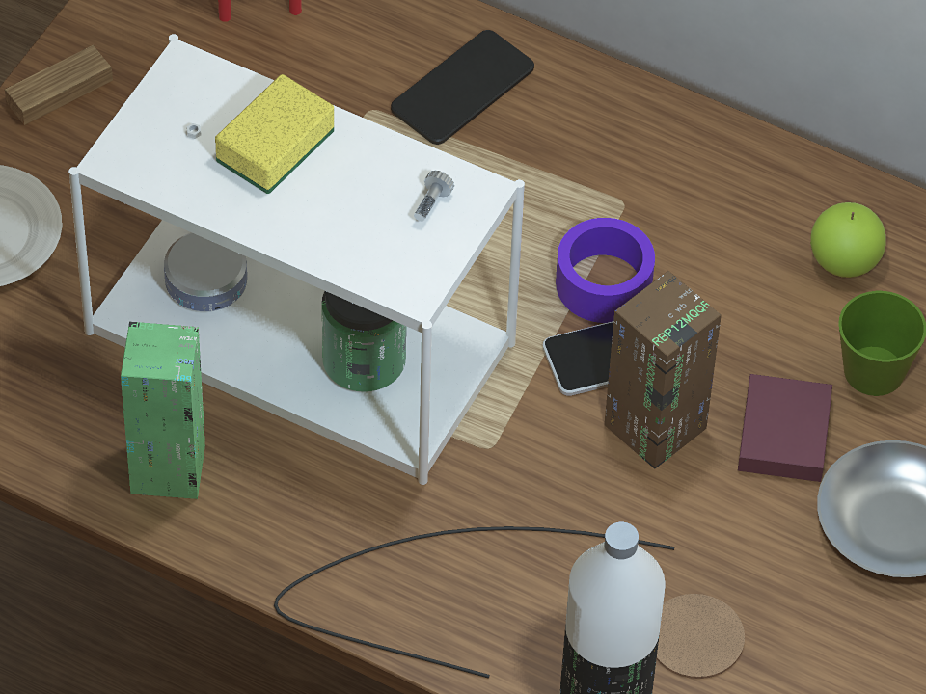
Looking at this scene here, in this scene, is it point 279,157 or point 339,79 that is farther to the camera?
point 339,79

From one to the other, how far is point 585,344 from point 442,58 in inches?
16.35

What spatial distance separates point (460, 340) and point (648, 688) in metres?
0.487

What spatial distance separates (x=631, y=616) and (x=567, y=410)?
461mm

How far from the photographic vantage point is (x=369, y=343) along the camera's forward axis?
151.35 inches

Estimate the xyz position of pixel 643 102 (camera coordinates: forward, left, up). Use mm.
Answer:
(4171, -195, 264)

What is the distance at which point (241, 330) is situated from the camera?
3960 millimetres

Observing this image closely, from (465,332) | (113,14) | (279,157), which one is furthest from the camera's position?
(113,14)

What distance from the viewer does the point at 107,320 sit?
3.964 meters

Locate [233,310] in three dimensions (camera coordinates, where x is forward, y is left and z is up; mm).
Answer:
(3974, 236, 37)

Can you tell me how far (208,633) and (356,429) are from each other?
67.1cm

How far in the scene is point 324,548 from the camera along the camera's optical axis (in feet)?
12.558

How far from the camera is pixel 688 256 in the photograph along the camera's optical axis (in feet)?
13.287

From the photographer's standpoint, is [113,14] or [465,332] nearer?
[465,332]

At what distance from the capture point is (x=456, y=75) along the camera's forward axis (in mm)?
4176

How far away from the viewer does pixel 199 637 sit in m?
4.481

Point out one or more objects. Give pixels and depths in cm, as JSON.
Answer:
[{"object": "cup", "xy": [880, 340], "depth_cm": 397.5}]

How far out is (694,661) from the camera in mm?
3756
